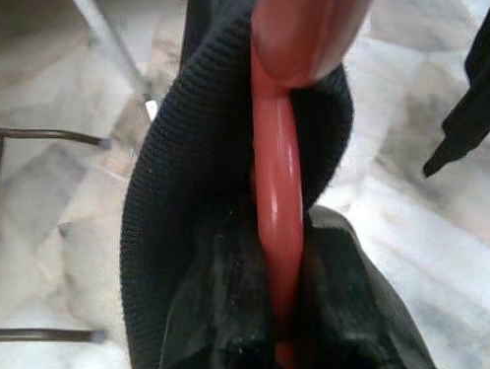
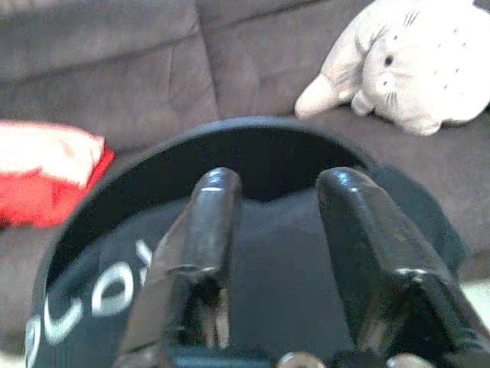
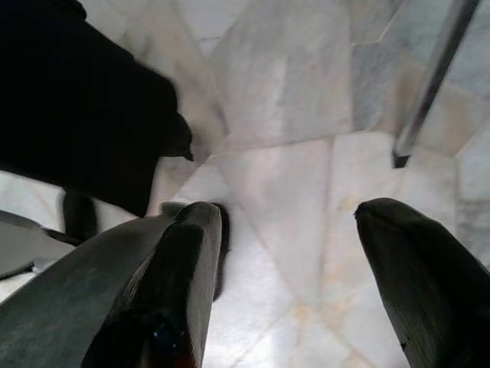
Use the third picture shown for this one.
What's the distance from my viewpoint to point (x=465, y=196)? About 58.2 cm
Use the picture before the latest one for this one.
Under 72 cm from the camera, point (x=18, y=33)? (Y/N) N
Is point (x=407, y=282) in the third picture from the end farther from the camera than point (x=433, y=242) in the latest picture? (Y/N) Y
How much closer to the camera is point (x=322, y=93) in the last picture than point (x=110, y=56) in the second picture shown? 37.9 cm
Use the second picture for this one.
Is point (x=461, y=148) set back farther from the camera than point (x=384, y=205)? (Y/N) Y
